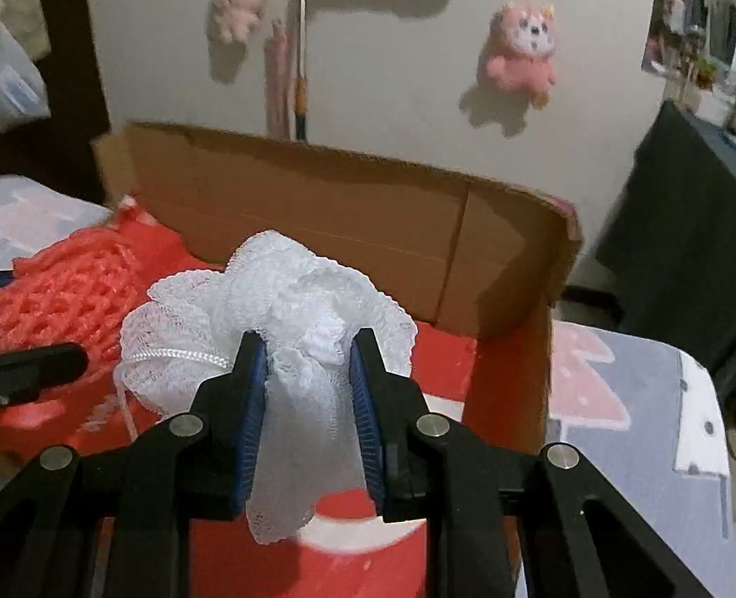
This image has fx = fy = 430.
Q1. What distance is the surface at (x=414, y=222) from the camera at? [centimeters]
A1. Depth: 29 cm.

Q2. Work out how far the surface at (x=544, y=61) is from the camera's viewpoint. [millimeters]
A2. Looks like 843 mm.

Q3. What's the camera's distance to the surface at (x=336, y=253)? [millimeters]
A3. I'd estimate 329 mm.

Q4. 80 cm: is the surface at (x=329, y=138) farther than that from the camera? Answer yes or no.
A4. Yes.

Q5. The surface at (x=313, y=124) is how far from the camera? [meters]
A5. About 1.20 m.

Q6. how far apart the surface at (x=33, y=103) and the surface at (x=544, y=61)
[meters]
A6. I'd say 1.34 m.

